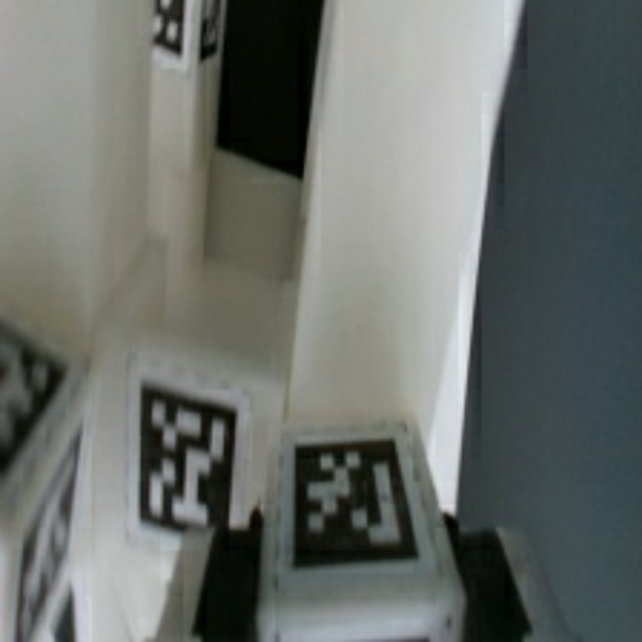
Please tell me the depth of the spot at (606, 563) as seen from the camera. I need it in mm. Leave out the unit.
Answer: 227
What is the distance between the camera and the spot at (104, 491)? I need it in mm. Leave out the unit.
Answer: 103
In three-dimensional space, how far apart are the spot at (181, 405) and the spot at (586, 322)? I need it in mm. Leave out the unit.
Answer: 176
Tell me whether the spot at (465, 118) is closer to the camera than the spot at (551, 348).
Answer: Yes.
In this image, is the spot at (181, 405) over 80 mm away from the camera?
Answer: Yes.
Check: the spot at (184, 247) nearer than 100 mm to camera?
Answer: No.
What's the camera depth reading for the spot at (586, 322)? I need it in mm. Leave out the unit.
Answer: 198
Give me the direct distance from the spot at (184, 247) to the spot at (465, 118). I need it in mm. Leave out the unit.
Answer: 109
